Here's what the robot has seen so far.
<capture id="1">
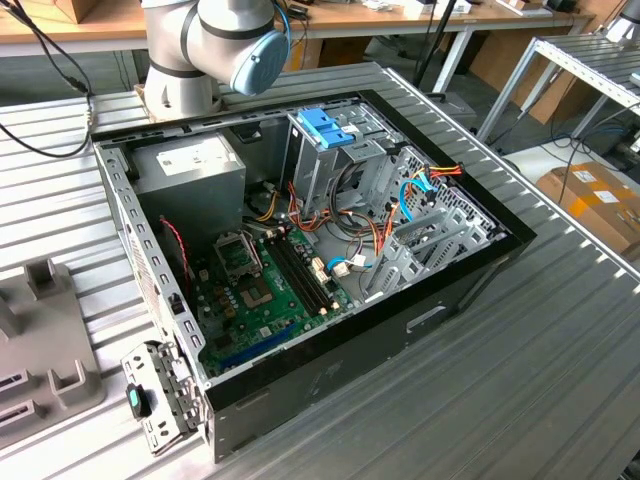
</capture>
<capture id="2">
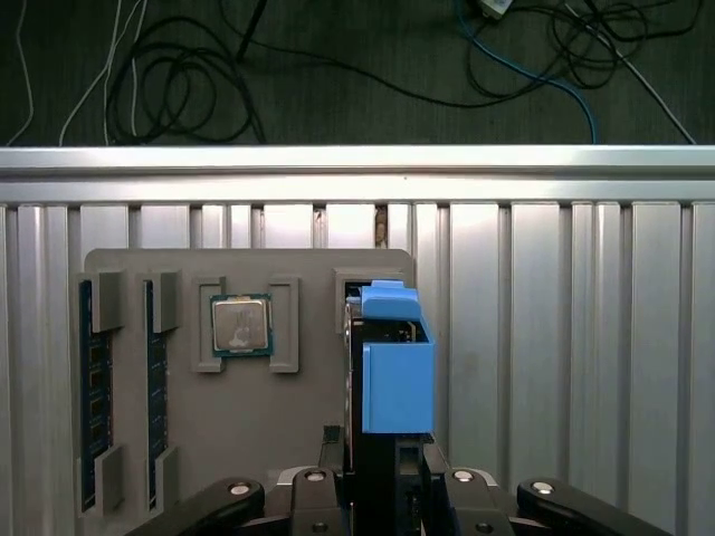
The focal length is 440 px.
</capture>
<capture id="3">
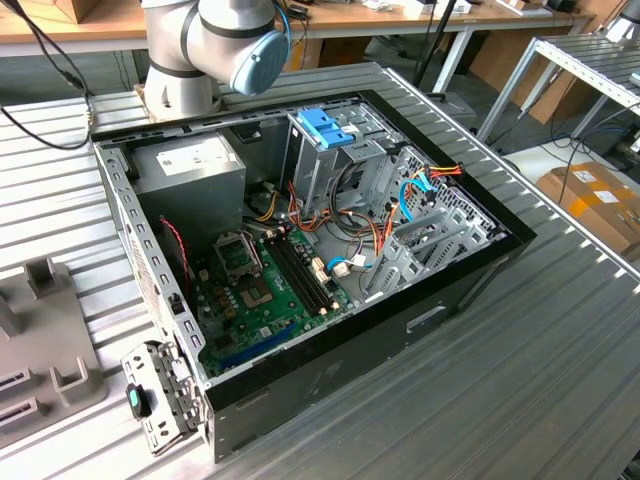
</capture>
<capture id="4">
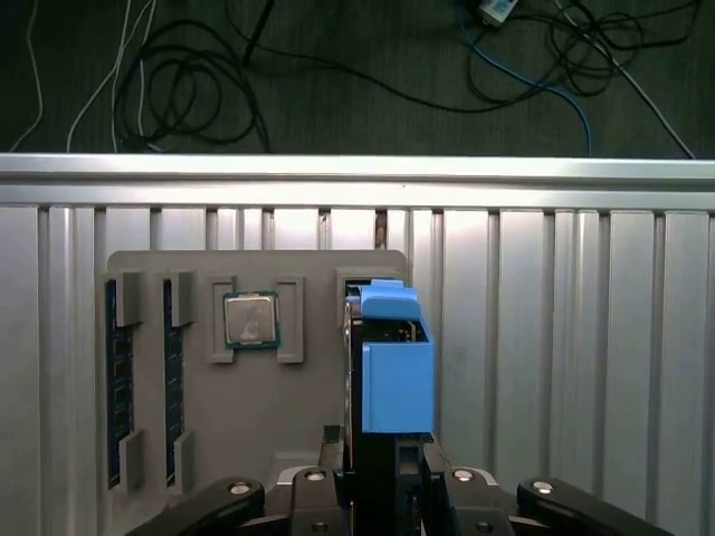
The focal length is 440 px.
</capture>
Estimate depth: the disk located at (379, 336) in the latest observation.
about 12.9 cm
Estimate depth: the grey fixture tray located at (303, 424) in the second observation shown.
about 27.9 cm
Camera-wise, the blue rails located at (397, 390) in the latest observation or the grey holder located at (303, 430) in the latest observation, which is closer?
the blue rails
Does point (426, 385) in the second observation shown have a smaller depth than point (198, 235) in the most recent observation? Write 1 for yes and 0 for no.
1
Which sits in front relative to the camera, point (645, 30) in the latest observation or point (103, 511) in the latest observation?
point (103, 511) in the latest observation
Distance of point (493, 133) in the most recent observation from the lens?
about 114.8 cm
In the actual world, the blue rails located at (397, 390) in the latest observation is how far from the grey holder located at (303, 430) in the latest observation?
about 20.8 cm
